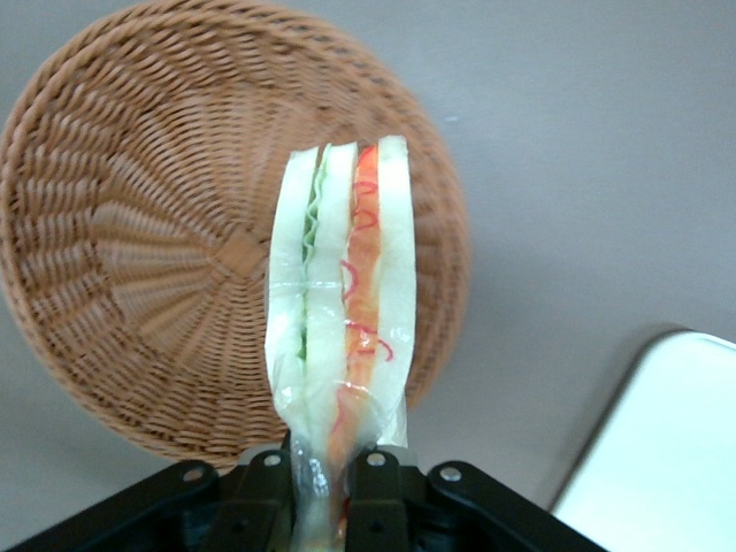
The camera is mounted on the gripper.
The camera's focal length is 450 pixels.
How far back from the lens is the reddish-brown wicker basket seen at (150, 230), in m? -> Somewhere near 0.307 m.
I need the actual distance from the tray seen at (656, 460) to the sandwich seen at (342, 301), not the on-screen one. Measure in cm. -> Approximately 33.6 cm.
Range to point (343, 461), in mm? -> Maybe 124 mm.
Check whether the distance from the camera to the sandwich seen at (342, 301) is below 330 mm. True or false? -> true
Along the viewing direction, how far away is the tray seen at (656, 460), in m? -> That's 0.346 m.
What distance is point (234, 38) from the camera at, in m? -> Roughly 0.244 m.
